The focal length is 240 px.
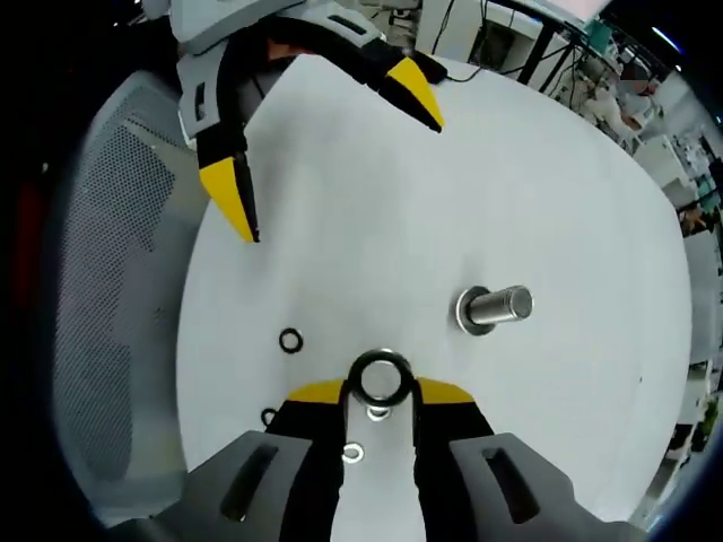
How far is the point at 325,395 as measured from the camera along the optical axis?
0.282 feet

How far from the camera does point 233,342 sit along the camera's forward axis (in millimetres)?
160

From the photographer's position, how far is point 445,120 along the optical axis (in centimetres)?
21.1

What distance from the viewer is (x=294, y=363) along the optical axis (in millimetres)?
159

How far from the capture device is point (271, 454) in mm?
50

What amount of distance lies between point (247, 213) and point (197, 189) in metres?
0.161

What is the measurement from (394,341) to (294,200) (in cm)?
13.8

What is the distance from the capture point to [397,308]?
169mm

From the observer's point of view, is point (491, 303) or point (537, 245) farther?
point (537, 245)

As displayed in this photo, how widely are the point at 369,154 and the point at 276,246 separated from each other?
11.6 centimetres

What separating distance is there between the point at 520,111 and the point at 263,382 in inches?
17.02

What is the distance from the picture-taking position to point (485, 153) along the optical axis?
0.203 m

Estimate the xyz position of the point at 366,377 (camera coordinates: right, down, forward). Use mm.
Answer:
(-3, 72, 158)

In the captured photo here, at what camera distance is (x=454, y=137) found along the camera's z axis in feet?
0.675

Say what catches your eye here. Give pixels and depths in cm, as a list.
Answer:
- large washer (381, 376): 15.8 cm

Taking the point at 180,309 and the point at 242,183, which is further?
the point at 180,309

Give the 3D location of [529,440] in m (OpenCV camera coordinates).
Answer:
(0.145, 0.152, 0.143)

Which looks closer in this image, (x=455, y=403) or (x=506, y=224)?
(x=455, y=403)
